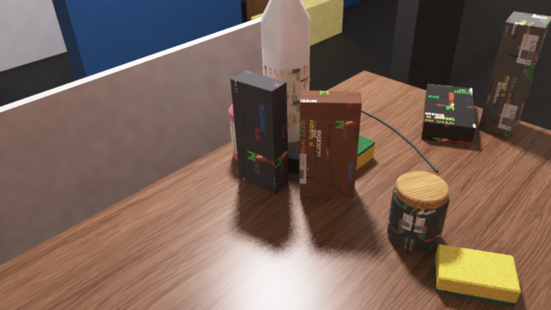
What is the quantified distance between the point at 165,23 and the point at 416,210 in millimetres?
1458

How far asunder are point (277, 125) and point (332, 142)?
8.8 cm

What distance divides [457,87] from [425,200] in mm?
486

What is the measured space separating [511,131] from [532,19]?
211 mm

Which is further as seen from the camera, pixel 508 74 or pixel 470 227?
pixel 508 74

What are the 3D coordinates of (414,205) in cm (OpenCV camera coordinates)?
(18.5, 6.8, 61.2)

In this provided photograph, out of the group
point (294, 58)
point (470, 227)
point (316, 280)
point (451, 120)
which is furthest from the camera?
point (451, 120)

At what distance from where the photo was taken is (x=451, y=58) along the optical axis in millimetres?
2570

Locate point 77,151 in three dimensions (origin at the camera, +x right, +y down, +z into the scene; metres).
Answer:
(-0.401, -0.007, 0.928)

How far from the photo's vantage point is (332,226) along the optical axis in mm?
707

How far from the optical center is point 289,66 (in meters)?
0.82

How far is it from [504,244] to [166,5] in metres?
1.51

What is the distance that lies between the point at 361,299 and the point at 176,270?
25.5cm

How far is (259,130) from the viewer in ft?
2.37

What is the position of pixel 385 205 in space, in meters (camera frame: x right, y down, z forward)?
(0.179, 0.081, 0.745)

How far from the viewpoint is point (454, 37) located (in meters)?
2.49

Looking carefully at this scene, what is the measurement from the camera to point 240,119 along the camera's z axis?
0.74 m

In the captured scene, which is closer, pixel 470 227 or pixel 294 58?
pixel 470 227

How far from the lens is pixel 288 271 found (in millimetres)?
635

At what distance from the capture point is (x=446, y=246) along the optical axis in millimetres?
625

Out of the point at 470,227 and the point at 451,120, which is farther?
the point at 451,120

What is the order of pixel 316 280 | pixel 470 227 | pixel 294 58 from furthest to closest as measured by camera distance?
1. pixel 294 58
2. pixel 470 227
3. pixel 316 280

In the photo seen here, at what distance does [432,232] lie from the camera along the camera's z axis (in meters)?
0.63
